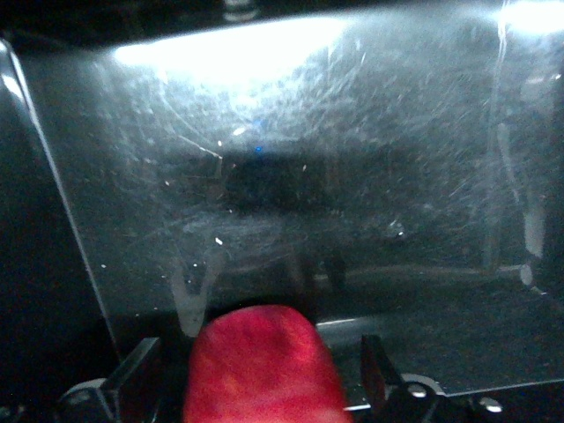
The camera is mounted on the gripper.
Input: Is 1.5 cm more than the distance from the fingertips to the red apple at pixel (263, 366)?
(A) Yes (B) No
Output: B
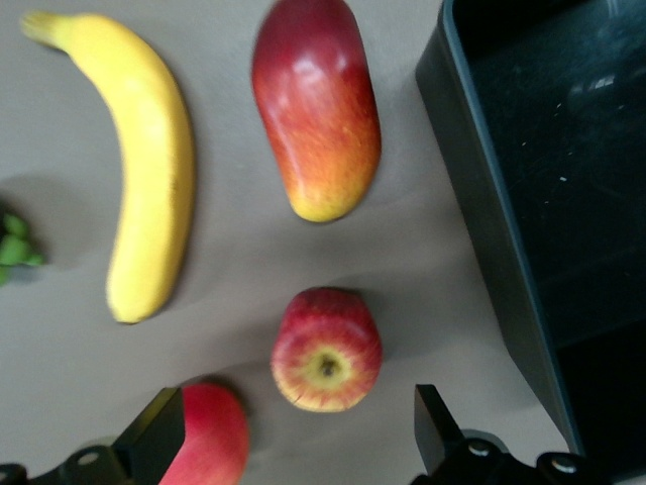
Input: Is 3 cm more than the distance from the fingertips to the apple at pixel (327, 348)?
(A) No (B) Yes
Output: A
